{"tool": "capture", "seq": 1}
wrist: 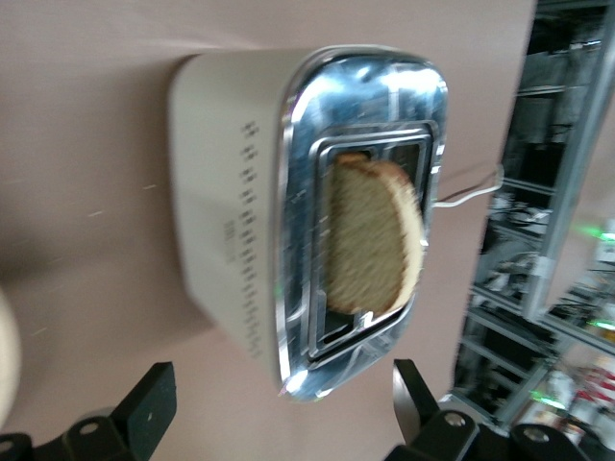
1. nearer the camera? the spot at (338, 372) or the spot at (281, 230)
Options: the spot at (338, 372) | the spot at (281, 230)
the spot at (281, 230)
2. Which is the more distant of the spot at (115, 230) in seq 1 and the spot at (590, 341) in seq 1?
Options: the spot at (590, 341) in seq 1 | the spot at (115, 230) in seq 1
the spot at (590, 341) in seq 1
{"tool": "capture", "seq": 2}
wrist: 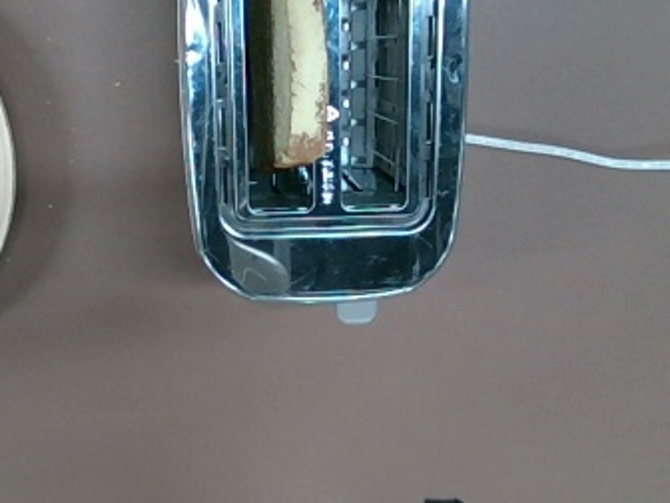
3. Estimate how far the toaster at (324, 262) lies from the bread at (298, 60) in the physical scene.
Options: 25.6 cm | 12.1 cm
12.1 cm
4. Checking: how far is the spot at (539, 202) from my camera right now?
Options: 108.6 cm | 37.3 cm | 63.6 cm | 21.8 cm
63.6 cm
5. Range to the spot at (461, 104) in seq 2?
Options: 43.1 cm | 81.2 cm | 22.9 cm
43.1 cm
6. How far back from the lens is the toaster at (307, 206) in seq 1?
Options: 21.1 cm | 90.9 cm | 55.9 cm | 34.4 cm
21.1 cm
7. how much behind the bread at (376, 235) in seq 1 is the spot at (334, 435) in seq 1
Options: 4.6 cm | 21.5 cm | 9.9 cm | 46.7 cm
46.7 cm
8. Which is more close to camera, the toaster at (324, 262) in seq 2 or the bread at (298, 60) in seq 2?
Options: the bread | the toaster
the bread
